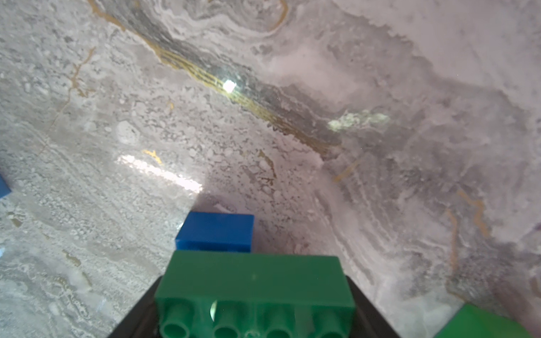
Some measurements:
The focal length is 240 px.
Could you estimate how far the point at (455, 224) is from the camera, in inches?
4.6 inches
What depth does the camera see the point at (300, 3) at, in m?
0.082 metres
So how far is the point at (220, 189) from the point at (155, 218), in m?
0.037 metres
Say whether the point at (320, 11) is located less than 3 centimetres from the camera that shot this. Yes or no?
no
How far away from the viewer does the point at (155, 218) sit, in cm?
11.7 centimetres
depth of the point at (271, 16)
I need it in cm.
8.3 centimetres
